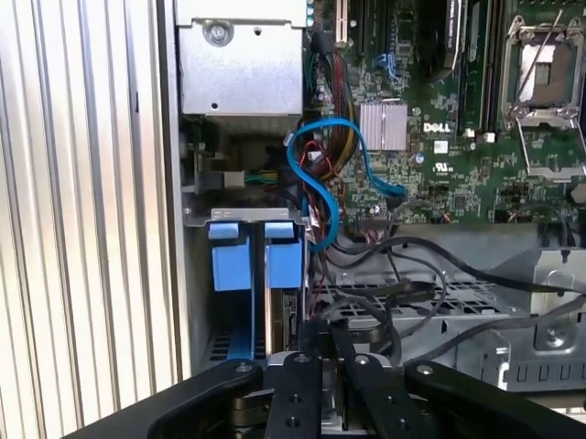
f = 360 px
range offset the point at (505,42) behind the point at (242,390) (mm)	234
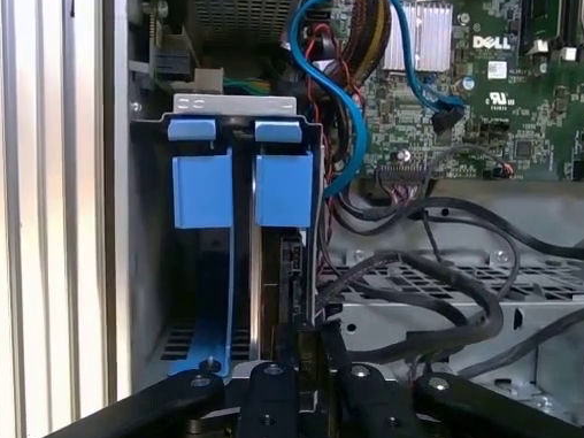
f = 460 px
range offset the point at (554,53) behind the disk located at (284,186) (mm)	128
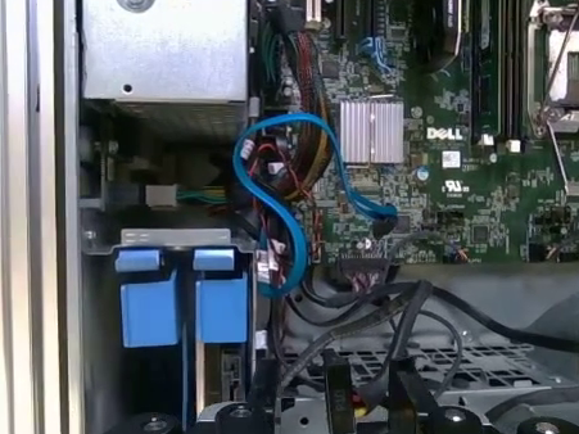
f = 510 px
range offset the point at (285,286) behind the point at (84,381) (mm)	62
